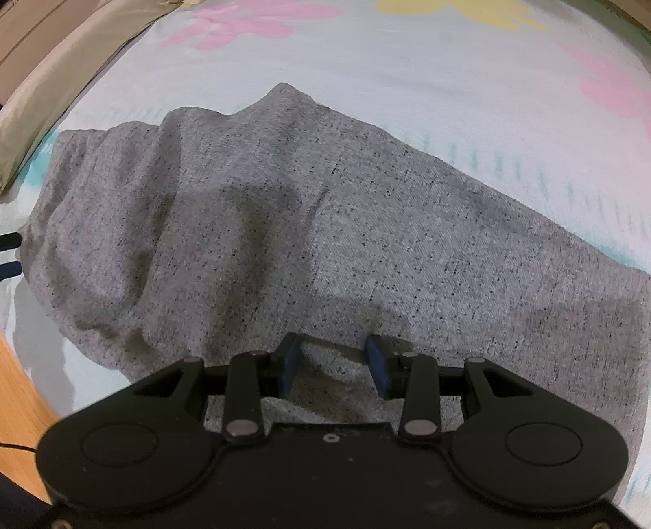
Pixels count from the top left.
The z-distance from the camera to the point at <454, 355> is 0.133 m.
The z-distance from the camera to the point at <389, 301> is 0.144 m.
The z-distance from the camera to the point at <121, 266> is 0.175 m.
The z-distance from the camera to the point at <480, 328> is 0.134 m.
The z-distance from the camera to the point at <362, 172> is 0.180 m.
The z-distance from the camera to the point at <337, 323> is 0.144 m.
